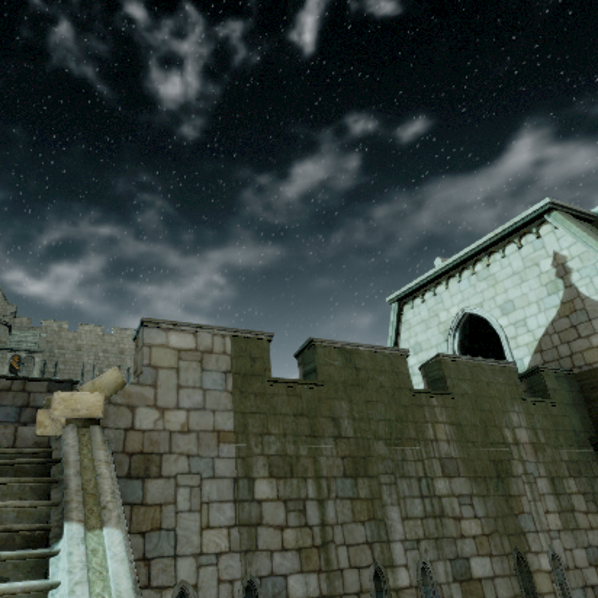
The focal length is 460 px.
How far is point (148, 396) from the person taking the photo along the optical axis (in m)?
6.77

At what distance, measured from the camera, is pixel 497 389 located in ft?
35.9

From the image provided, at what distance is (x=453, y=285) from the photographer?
16239mm

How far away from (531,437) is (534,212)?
633cm

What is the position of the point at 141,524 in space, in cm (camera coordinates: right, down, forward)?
(-215, 305, 602)

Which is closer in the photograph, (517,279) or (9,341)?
(517,279)

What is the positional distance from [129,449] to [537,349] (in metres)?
11.3

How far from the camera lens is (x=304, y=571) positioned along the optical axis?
6.95 m

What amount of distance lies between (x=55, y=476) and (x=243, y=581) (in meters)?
3.06

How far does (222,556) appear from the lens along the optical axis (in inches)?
252

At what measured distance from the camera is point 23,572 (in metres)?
3.79

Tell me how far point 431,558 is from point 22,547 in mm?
6623

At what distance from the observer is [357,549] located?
298 inches

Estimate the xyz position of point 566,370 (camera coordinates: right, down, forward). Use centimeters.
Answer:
(648, 178, 1257)

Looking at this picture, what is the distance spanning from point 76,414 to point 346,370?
16.0ft

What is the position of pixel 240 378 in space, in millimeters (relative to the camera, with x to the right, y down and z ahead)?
(-1037, 1330, 7720)

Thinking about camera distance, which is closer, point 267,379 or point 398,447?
point 267,379

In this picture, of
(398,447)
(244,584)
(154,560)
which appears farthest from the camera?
(398,447)

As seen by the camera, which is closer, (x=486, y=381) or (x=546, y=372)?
(x=486, y=381)

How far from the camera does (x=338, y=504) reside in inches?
304

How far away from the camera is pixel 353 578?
288 inches

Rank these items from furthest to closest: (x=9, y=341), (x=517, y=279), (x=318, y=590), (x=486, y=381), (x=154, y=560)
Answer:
1. (x=9, y=341)
2. (x=517, y=279)
3. (x=486, y=381)
4. (x=318, y=590)
5. (x=154, y=560)

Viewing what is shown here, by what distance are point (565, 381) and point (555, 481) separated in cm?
276
